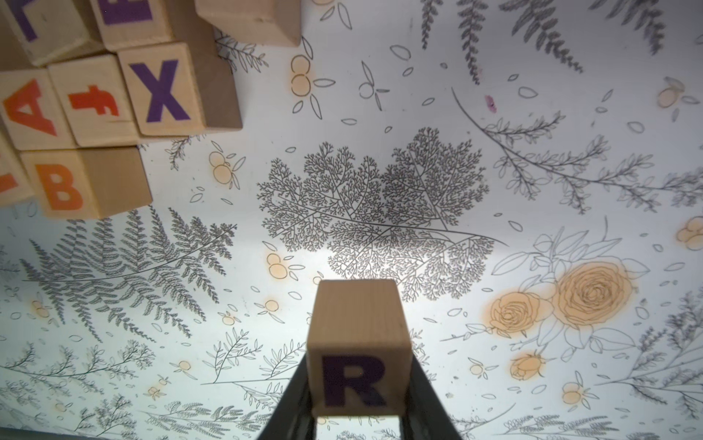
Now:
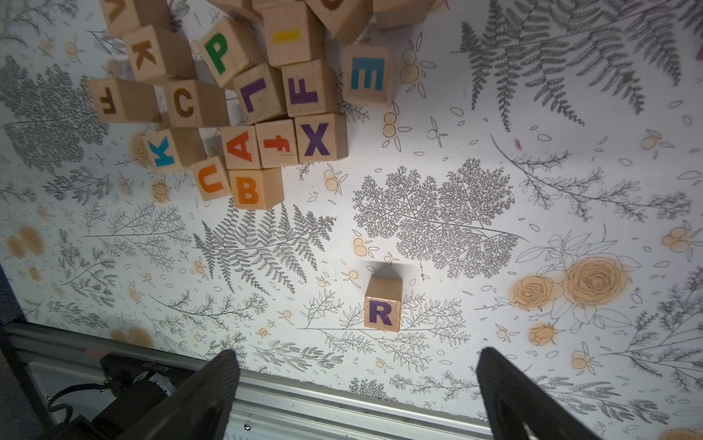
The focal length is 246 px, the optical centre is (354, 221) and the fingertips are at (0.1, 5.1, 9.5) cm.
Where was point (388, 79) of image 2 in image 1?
out of view
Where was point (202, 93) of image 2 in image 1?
out of view
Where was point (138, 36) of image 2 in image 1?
out of view
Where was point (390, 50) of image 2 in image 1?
out of view
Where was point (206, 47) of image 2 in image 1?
out of view
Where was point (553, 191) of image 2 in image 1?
[540, 173]
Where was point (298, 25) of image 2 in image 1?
out of view
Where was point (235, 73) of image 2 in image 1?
out of view
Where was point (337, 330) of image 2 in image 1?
[258, 382]
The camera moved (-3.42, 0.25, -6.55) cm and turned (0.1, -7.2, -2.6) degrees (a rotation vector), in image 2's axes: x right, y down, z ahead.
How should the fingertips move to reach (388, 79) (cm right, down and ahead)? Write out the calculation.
Match in image 1: out of view, so can't triangulate
Depth by eye ≈ 15.1 cm
Right of the camera ≈ 2.0 cm
Down from the camera ≈ -8.1 cm
Offset = (right, down, depth) - fingertips = (2.0, -8.1, 15.1) - (0.1, 5.1, 9.5) = (1.9, -13.2, 5.6) cm
Would closing now pinch that exact spot? no
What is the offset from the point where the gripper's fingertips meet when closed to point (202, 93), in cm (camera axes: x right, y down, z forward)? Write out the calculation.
Match in image 1: out of view, so can't triangulate
Depth by eye ≈ 18.3 cm
Right of the camera ≈ -11.4 cm
Down from the camera ≈ -8.9 cm
Offset = (right, down, depth) - fingertips = (-11.4, -8.9, 18.3) - (0.1, 5.1, 9.5) = (-11.5, -14.0, 8.8) cm
Would closing now pinch that exact spot? no
